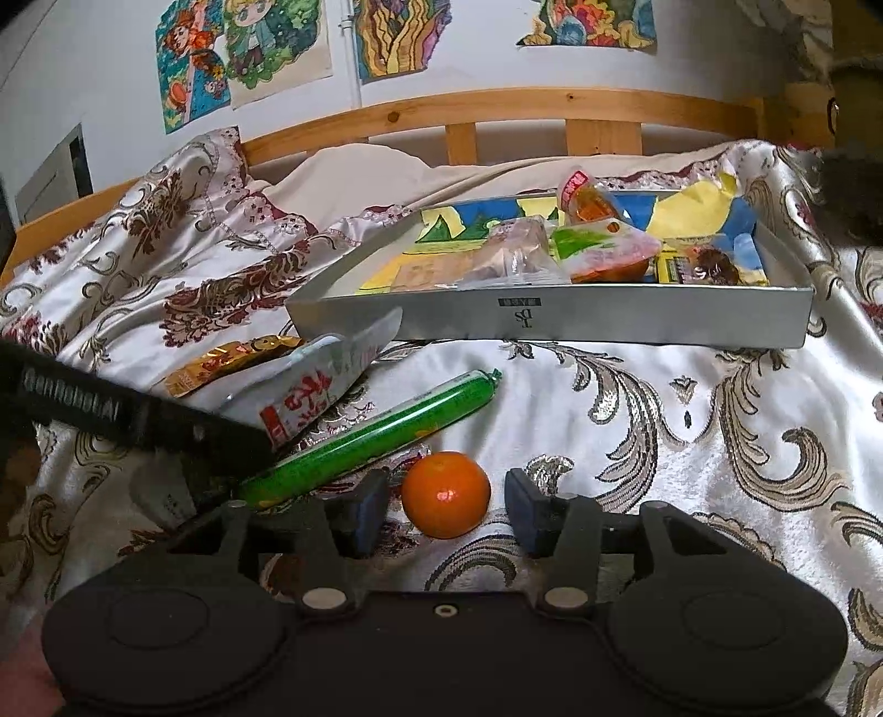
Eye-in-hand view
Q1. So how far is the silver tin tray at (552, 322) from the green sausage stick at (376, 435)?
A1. 11.3 cm

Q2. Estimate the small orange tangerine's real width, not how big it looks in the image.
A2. 3.0 cm

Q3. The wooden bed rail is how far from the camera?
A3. 53.5 cm

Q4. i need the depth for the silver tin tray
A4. 22.0 cm

